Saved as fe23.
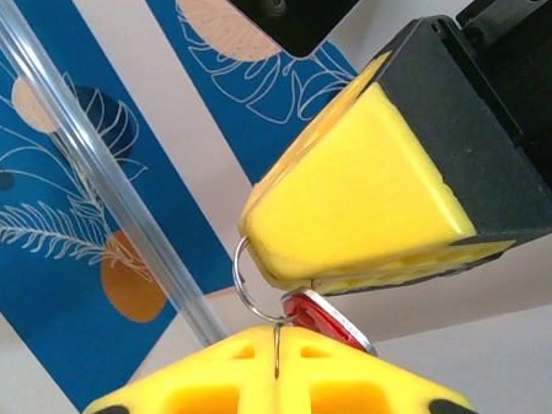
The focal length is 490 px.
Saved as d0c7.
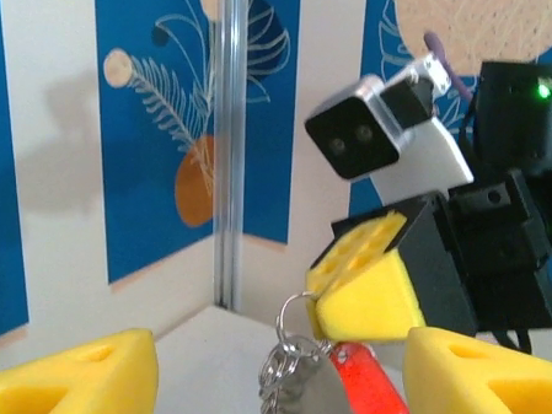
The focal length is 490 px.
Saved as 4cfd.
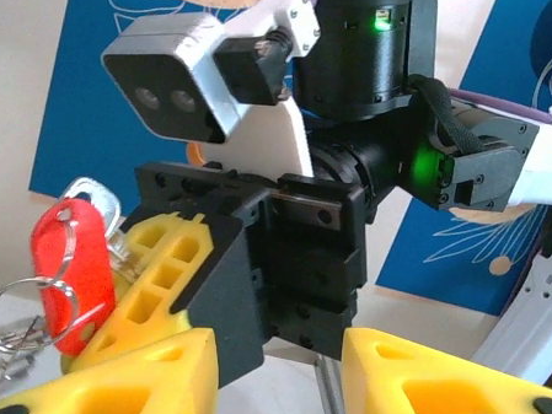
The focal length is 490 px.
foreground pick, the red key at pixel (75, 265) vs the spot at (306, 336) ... the red key at pixel (75, 265)
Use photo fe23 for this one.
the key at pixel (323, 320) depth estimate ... 97 mm
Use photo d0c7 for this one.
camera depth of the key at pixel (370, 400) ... 186 mm
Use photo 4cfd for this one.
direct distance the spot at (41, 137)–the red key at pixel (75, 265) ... 600 mm
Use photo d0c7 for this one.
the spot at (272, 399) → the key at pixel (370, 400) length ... 39 mm
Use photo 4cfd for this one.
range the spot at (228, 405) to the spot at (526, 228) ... 530 mm
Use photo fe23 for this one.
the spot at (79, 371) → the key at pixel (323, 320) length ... 699 mm
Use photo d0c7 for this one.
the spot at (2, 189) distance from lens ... 538 mm
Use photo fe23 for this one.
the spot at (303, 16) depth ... 155 mm
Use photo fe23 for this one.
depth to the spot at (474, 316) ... 747 mm
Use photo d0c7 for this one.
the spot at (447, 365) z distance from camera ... 76 mm
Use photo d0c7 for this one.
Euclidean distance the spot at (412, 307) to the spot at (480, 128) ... 144 mm
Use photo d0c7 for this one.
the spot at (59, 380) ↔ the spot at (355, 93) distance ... 185 mm
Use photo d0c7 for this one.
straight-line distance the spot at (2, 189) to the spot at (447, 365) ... 573 mm
